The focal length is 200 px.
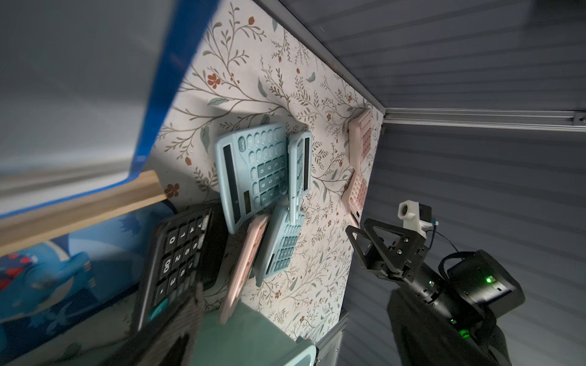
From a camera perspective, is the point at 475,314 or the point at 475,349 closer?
the point at 475,349

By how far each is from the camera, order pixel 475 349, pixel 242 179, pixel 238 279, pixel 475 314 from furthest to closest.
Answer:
pixel 475 314 → pixel 242 179 → pixel 238 279 → pixel 475 349

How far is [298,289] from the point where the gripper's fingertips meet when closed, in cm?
44.5

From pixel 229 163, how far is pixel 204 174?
0.138 ft

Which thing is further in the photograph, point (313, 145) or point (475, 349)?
point (313, 145)

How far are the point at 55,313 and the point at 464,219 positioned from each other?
80.7 cm

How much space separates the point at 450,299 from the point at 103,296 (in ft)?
1.448

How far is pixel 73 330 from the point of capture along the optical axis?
0.198 meters

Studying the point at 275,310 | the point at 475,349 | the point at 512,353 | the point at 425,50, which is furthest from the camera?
the point at 512,353

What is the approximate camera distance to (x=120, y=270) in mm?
191

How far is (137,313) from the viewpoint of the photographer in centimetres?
16.1

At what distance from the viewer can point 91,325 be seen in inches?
8.22

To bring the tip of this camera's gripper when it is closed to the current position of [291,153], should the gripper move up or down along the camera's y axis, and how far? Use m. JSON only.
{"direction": "up", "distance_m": 0.086}

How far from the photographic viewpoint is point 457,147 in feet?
1.997

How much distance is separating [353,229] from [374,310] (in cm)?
52.7

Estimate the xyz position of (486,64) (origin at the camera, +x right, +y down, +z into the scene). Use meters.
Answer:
(0.341, -0.194, 0.359)

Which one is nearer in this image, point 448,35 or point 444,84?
point 448,35

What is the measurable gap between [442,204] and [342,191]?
33.2 cm

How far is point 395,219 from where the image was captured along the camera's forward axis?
0.712 metres

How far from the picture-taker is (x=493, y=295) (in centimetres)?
28.9

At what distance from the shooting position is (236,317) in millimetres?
316

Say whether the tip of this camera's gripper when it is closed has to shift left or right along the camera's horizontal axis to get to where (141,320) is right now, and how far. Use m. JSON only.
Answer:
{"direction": "left", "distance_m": 0.119}

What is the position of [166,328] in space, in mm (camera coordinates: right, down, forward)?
(-45, 49, 73)

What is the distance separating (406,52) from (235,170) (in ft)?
1.205

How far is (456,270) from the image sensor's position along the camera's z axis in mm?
320

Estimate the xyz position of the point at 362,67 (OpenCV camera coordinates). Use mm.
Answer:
(160, -247, 472)

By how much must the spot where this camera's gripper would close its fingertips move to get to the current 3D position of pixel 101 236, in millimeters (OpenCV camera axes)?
(-158, -9, 74)
